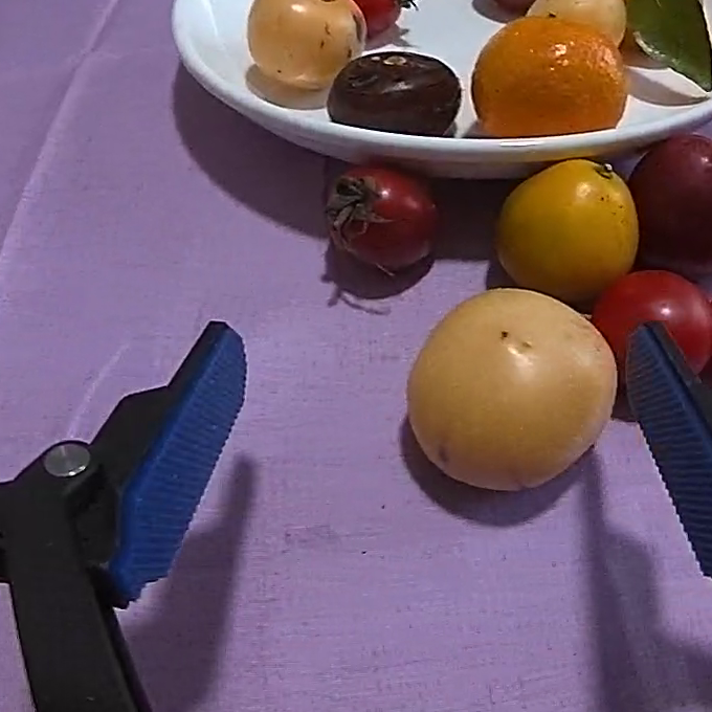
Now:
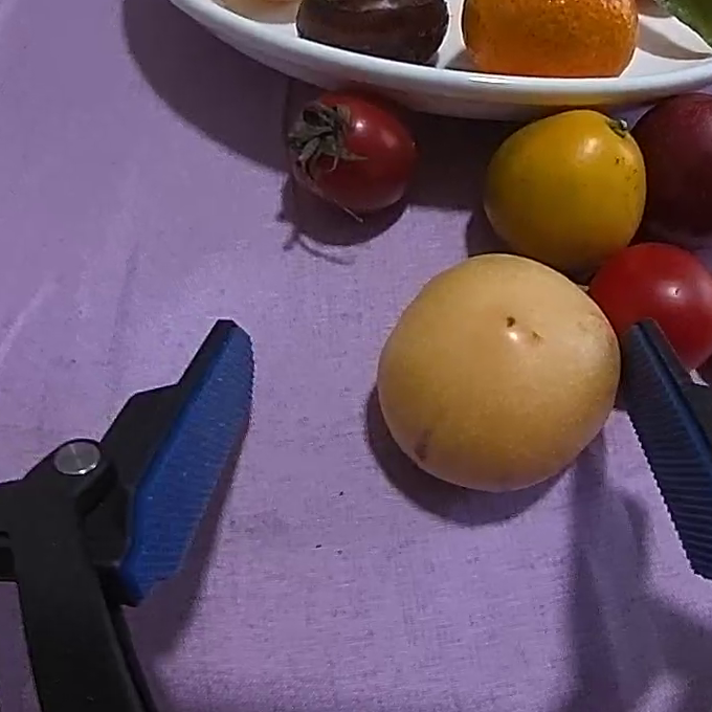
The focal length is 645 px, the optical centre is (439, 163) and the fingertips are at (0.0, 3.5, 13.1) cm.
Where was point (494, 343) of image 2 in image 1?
[493, 356]
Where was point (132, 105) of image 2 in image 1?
[189, 188]
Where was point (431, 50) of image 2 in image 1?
[448, 122]
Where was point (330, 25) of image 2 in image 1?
[355, 108]
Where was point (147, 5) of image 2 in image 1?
[194, 99]
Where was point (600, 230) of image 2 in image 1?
[593, 262]
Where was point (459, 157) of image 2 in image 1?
[475, 213]
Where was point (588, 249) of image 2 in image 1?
[585, 279]
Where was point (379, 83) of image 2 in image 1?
[400, 155]
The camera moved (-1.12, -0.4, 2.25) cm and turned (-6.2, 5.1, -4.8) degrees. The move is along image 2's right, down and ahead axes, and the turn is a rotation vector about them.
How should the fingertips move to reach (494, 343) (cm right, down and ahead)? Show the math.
Same point in image 1: (493, 356)
Lens distortion: small
Without the rotation = (493, 356) rotated by (6.2, -5.1, 4.8) degrees = (422, 283)
Shift in x = 422 - 494 = -72 px
Pixels from centre = 422 - 439 = -17 px
Depth = (focal length * move right - pixels from centre * move ahead) / shift = (645 * (-1.12) - (-17) * 2.25) / (-72) = (-722.4 - (-38.25)) / (-72) = -684.15 / (-72) = 9.5 cm
Right of the camera = (x - centre x) * depth / focal length = (494 - 439) * 9.5 / 645 = 0.8 cm
Down from the camera = (y - centre y) * depth / focal length = (343 - 163) * 9.5 / 645 = 2.7 cm
From the fingertips = (right, down, depth) - fingertips = (0.8, 2.7, 9.5) - (0.0, 3.5, 13.1) = (0.8, -0.8, -3.6) cm
Between the fingers? maybe
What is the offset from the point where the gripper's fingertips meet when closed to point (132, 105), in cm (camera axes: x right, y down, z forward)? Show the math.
Same point in image 1: (189, 188)
Lens distortion: too large to triangulate
Depth: about 18.1 cm
Right of the camera: about -9.4 cm
Down from the camera: about -1.8 cm
From the fingertips = (right, down, depth) - fingertips = (-9.4, -1.8, 18.1) - (0.0, 3.5, 13.1) = (-9.4, -5.3, 5.0) cm
Between the fingers? no
